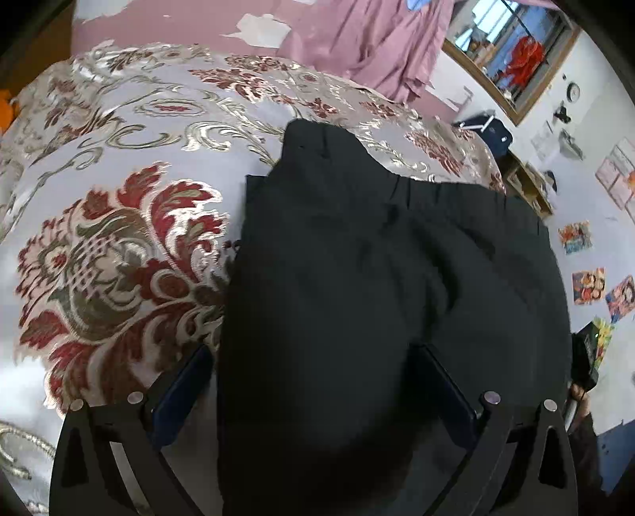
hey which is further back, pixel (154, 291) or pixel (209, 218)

Pixel (209, 218).

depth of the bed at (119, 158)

11.7 cm.

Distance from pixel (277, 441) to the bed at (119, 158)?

19.3 cm.

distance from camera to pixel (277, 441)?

7.3 cm.

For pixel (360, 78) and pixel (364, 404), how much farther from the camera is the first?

72.1 cm.

